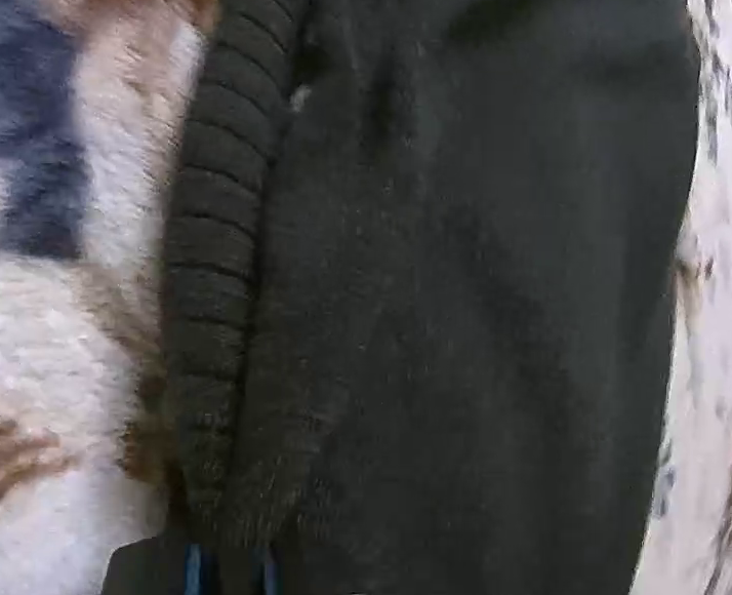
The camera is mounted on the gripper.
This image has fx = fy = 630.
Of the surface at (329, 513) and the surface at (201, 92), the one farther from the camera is the surface at (329, 513).
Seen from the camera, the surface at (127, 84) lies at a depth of 4 in.
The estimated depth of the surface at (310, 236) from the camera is 5 in.
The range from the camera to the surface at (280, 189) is 5 in.
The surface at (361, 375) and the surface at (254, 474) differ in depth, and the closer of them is the surface at (254, 474).
